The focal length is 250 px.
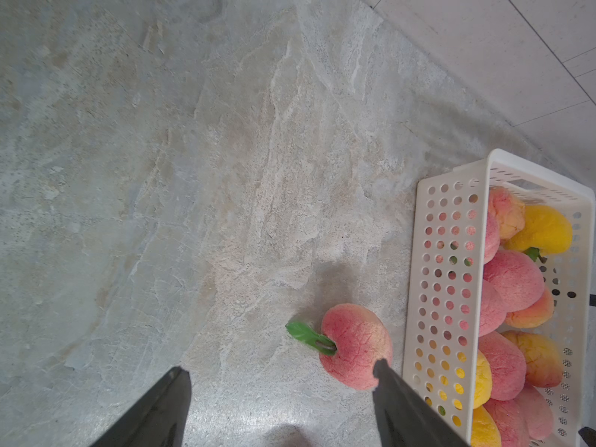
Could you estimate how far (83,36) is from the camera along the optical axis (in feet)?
0.56

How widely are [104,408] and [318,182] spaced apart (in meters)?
0.25

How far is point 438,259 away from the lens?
284 millimetres

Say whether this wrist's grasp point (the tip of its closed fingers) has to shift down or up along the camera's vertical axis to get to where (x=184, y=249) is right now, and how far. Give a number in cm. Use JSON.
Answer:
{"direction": "up", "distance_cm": 3.4}

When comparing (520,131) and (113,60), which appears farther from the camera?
(520,131)

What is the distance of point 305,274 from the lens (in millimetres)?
249

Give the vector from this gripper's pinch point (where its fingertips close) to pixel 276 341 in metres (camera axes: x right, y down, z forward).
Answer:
(-0.016, 0.051, 0.139)

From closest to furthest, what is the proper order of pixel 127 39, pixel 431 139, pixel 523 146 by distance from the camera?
pixel 127 39, pixel 431 139, pixel 523 146

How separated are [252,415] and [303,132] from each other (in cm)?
25.4

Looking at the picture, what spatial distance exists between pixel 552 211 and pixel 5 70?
565mm

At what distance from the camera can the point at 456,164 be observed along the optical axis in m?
0.36

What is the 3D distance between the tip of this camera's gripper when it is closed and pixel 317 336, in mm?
142

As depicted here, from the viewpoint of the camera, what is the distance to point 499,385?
0.29 m

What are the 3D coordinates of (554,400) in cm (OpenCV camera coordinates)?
(35.4, 23.0, 35.8)

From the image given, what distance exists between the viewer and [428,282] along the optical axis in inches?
11.32

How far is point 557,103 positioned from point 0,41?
635 mm

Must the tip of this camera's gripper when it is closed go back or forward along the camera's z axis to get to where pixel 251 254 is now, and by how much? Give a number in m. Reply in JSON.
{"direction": "forward", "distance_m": 0.131}

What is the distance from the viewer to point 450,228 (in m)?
0.27

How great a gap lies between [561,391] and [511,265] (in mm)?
214

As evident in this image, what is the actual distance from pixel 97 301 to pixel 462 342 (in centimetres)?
32.0

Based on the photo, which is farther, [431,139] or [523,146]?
[523,146]

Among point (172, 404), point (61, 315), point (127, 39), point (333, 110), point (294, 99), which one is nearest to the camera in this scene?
point (172, 404)

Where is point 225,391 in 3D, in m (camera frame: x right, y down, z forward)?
(-0.063, 0.137, 0.210)

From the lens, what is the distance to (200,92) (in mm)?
207

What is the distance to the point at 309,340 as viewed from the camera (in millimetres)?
232

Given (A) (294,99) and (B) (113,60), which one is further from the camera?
(A) (294,99)

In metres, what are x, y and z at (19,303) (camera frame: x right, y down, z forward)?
(-0.181, 0.048, 0.150)
